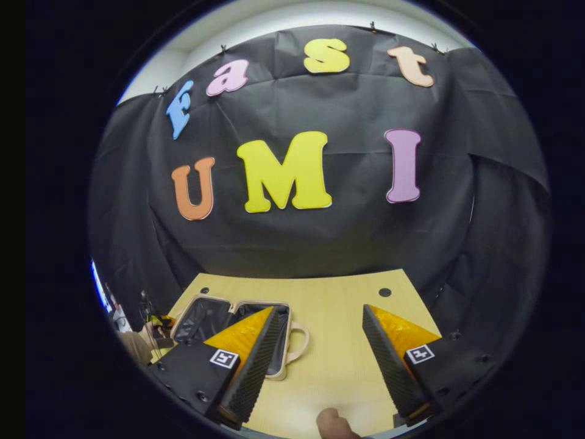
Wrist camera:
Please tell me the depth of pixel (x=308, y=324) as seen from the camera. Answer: 61.8 centimeters
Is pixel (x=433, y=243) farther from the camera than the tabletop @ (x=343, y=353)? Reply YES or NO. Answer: YES
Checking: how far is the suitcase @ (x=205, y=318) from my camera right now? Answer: 61.1 centimeters
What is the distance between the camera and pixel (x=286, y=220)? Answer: 79.8 centimeters
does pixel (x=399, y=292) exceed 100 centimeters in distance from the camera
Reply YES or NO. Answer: NO
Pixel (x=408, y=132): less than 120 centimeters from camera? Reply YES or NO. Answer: YES
